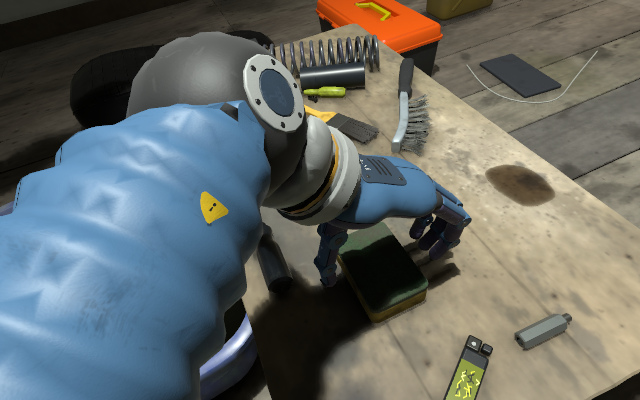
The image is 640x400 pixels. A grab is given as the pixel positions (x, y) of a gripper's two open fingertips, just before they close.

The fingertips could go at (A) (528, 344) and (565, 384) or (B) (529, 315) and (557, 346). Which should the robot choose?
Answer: B

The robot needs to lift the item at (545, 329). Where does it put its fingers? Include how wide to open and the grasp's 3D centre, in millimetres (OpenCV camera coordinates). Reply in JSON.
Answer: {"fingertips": [[527, 312], [560, 349]], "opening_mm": 39, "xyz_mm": [210, 123, 338]}

